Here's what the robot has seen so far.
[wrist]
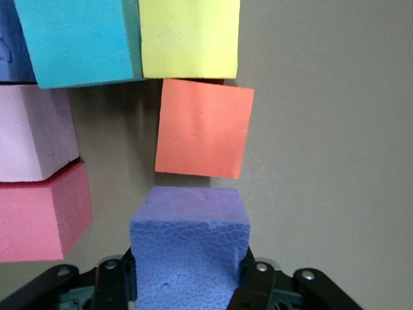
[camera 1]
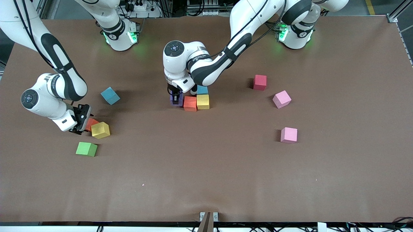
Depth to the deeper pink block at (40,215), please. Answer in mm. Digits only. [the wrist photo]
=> 174
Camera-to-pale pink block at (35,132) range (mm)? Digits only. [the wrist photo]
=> 161
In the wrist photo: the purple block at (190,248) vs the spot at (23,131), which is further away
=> spot at (23,131)
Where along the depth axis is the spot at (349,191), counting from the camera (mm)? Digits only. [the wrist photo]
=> 251
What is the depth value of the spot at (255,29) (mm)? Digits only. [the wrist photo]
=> 202
